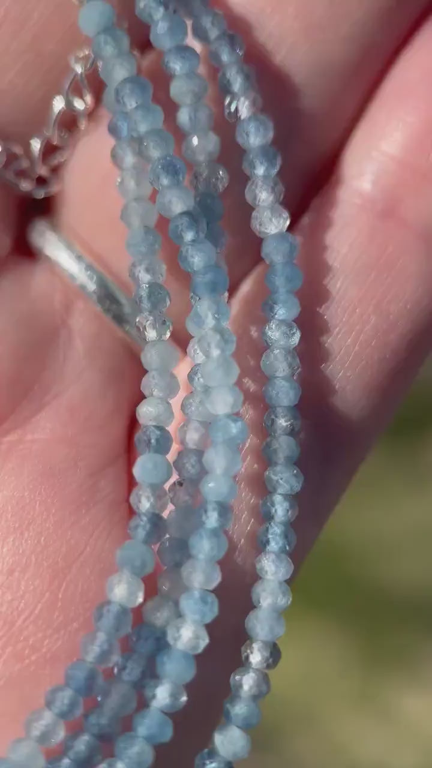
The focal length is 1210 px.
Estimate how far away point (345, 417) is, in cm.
11.2
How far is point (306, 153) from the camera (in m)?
0.11
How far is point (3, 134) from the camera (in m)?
0.11
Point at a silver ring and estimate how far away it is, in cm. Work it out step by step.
Position in the image: (84, 276)
Edges: (30, 222), (139, 339)
Apparent span = sqrt((139 - 30)^2 + (339 - 222)^2) = 160 px
Physical span ≈ 1.5 cm
Depth = focal length * physical span / apparent span = 1210 * 1.5 / 160 = 11.3 cm
